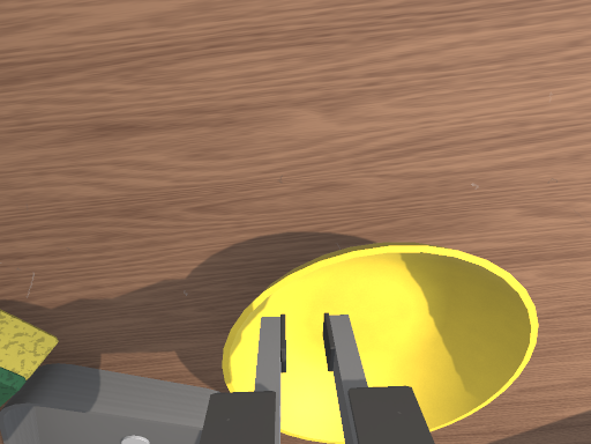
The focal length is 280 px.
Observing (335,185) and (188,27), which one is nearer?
(188,27)

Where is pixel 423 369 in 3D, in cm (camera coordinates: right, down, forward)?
(8.0, 9.2, 17.6)

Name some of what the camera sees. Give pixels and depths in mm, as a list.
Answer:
- bowl [397, 331]: 172 mm
- coin [135, 439]: 226 mm

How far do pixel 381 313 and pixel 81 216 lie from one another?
164mm

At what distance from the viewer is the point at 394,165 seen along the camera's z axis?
12.4 centimetres

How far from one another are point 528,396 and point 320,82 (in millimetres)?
279

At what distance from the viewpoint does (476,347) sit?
156 millimetres

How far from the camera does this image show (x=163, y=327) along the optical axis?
17.0cm

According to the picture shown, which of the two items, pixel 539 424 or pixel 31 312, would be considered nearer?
pixel 31 312

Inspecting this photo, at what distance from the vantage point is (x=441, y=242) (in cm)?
14.5

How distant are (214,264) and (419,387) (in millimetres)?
148

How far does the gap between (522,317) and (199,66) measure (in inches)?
6.70

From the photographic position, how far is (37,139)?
4.50 inches

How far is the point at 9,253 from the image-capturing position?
141 millimetres

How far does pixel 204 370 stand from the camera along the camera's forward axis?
0.631ft

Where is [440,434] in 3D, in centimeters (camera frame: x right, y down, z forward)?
(12.7, 18.5, 24.6)

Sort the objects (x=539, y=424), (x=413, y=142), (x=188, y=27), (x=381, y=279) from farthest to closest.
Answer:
1. (x=539, y=424)
2. (x=381, y=279)
3. (x=413, y=142)
4. (x=188, y=27)

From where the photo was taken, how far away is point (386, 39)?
0.330 ft
